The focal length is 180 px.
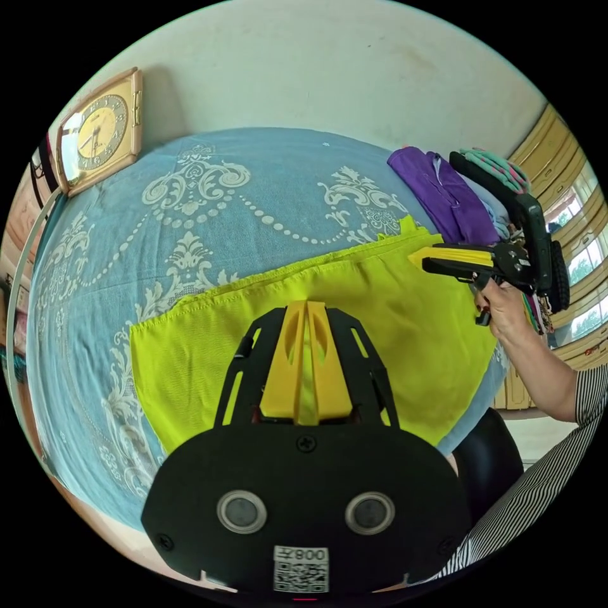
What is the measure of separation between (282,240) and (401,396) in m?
0.323

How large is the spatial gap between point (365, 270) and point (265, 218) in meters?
0.202

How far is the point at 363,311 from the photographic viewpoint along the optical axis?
272 millimetres

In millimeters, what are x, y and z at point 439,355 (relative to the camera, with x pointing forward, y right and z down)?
(278, 259, 91)

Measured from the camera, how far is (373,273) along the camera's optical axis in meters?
0.296

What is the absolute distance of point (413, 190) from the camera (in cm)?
45.3

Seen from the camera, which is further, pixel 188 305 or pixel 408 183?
pixel 408 183

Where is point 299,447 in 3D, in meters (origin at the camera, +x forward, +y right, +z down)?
(0.047, -0.002, 0.045)

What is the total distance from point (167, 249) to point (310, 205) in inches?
11.15

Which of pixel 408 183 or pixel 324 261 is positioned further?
pixel 408 183

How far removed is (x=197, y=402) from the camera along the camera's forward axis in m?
0.166

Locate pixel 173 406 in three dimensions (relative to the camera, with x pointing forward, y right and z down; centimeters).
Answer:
(15.2, -15.5, 11.4)

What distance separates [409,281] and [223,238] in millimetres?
353

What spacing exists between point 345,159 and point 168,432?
0.744m

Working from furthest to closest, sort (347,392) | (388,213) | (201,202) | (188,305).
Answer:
(388,213) → (201,202) → (188,305) → (347,392)

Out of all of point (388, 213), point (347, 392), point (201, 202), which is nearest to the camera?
point (347, 392)

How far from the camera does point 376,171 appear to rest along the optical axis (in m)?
0.455

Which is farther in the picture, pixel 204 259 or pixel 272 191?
pixel 272 191

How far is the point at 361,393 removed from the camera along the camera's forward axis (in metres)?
0.067

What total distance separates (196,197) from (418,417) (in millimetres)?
583

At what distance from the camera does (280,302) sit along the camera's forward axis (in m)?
0.238

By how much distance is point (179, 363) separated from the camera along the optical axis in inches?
6.85

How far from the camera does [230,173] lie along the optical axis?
0.313m
